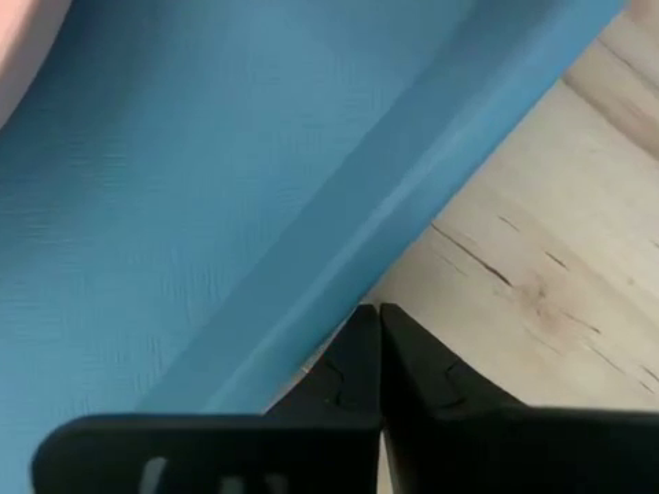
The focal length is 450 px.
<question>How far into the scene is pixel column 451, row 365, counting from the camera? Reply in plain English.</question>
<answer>The depth of pixel column 451, row 365 is 72 mm.</answer>
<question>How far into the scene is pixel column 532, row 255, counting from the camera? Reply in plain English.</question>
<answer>The depth of pixel column 532, row 255 is 108 mm.</answer>
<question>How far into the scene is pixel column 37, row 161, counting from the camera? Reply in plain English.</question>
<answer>The depth of pixel column 37, row 161 is 113 mm.</answer>
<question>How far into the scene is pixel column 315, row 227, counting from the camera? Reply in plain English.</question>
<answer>The depth of pixel column 315, row 227 is 108 mm.</answer>
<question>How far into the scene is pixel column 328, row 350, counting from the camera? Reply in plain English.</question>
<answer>The depth of pixel column 328, row 350 is 78 mm.</answer>
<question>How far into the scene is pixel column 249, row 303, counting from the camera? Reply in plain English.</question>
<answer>The depth of pixel column 249, row 303 is 111 mm.</answer>
